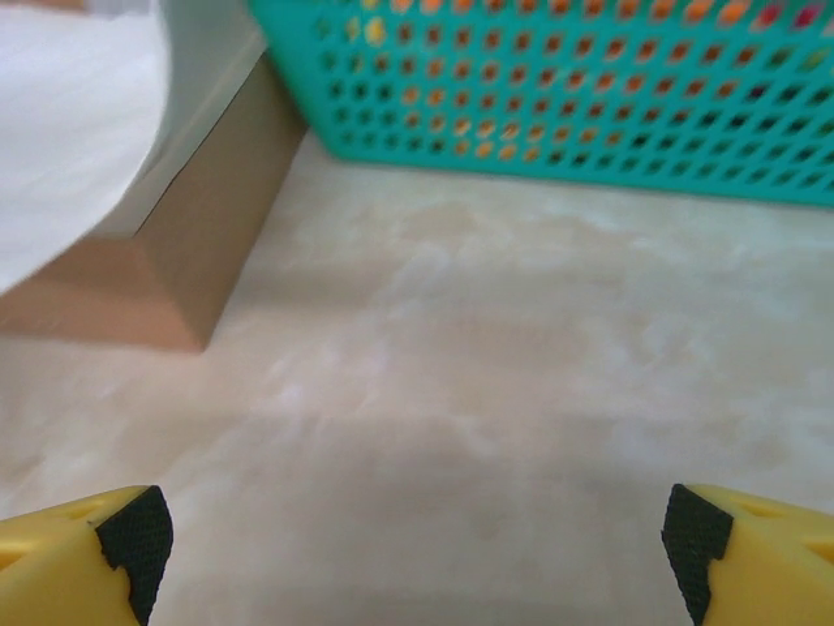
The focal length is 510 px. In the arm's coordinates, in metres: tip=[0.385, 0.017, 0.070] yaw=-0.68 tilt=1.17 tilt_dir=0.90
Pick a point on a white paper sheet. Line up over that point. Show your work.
White paper sheet: pixel (82, 77)
Going straight down, the gripper lands at: (427, 592)
Gap right in the image ~ -0.164 m
Gap up in the image ~ 0.221 m
Image right, in the arm's axes = (cos(yaw), sin(yaw)) = (cos(-0.68), sin(-0.68)) = (0.778, -0.629)
Image up, in the arm's axes = (-sin(yaw), cos(yaw)) = (0.629, 0.778)
Move = gap right * image right + gap up * image up = -0.164 * (0.778, -0.629) + 0.221 * (0.629, 0.778) = (0.011, 0.275) m
Target = tip + move = (0.385, 0.017) + (0.011, 0.275) = (0.396, 0.292) m
Distance to move = sqrt(0.011**2 + 0.275**2) = 0.275 m
Lined up to begin with (within 0.02 m)? 0.275 >= 0.02, so no
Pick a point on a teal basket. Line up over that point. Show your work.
Teal basket: pixel (696, 97)
Going straight down, the gripper lands at: (427, 592)
Gap right in the image ~ 0.106 m
Gap up in the image ~ 0.152 m
Image right, in the arm's axes = (cos(yaw), sin(yaw)) = (cos(-0.68), sin(-0.68)) = (0.778, -0.629)
Image up, in the arm's axes = (-sin(yaw), cos(yaw)) = (0.629, 0.778)
Move = gap right * image right + gap up * image up = 0.106 * (0.778, -0.629) + 0.152 * (0.629, 0.778) = (0.178, 0.052) m
Target = tip + move = (0.385, 0.017) + (0.178, 0.052) = (0.563, 0.069) m
Distance to move = sqrt(0.178**2 + 0.052**2) = 0.185 m
Lined up to begin with (within 0.02 m)? 0.185 >= 0.02, so no
